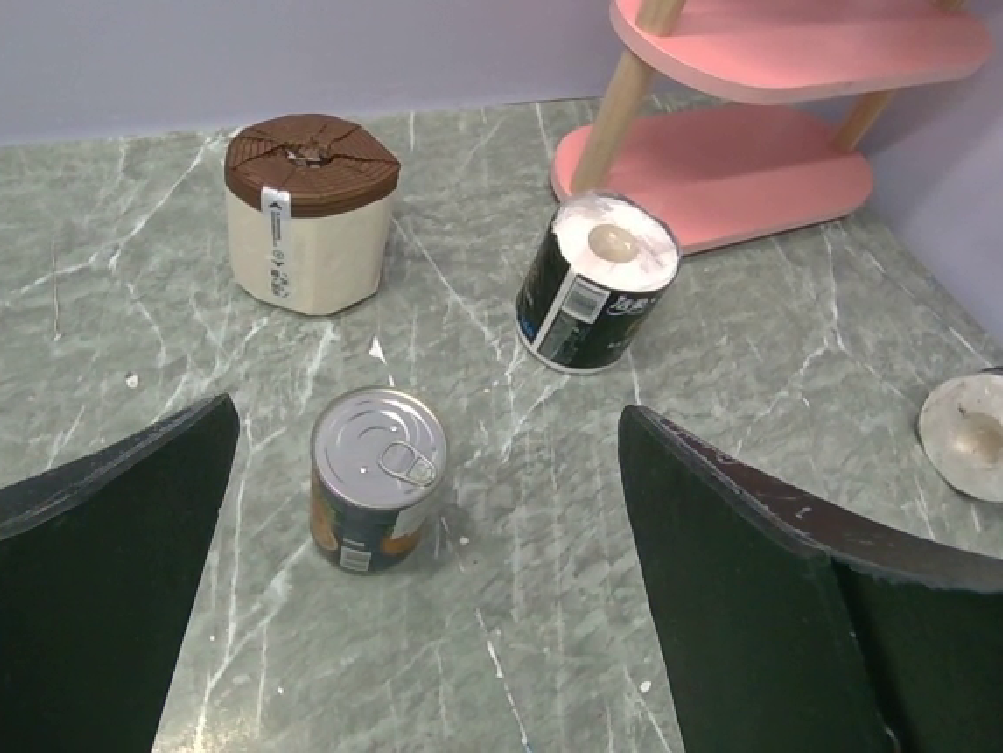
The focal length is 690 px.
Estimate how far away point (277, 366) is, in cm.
51.1
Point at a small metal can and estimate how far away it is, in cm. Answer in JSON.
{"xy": [377, 478], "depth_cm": 35.8}
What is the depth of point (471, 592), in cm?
43.7
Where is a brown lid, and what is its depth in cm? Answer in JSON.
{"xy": [310, 211], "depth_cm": 46.2}
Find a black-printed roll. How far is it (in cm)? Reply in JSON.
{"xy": [597, 284], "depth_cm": 47.3}
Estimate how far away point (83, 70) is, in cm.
57.6
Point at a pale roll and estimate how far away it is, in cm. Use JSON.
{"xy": [970, 433], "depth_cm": 53.7}
